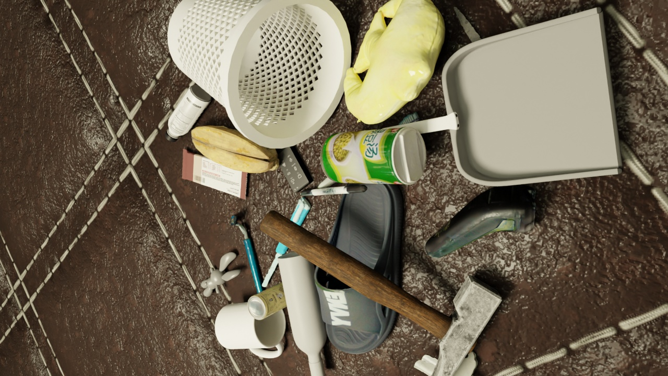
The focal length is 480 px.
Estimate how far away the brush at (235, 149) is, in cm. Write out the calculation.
Edge pixels: (191, 131), (276, 168)
Physical size parallel to the image plane: about 14.9 cm
Size in the image = sqrt((276 - 191)^2 + (168 - 131)^2) = 93 px
Distance = focal length * physical size / size in the image = 480 * 14.9 / 93 = 76.9 cm
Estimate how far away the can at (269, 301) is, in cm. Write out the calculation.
Edge pixels: (249, 311), (284, 294)
Physical size parallel to the image plane: about 6.1 cm
Size in the image = sqrt((284 - 249)^2 + (311 - 294)^2) = 39 px
Distance = focal length * physical size / size in the image = 480 * 6.1 / 39 = 75.1 cm
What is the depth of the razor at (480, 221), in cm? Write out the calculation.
Edge pixels: (426, 242), (535, 210)
Physical size parallel to the image plane: about 13.5 cm
Size in the image = sqrt((535 - 426)^2 + (242 - 210)^2) = 114 px
Distance = focal length * physical size / size in the image = 480 * 13.5 / 114 = 56.8 cm
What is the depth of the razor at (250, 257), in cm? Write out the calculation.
Edge pixels: (234, 215), (263, 289)
Physical size parallel to the image plane: about 13.5 cm
Size in the image = sqrt((263 - 234)^2 + (289 - 215)^2) = 79 px
Distance = focal length * physical size / size in the image = 480 * 13.5 / 79 = 82.0 cm
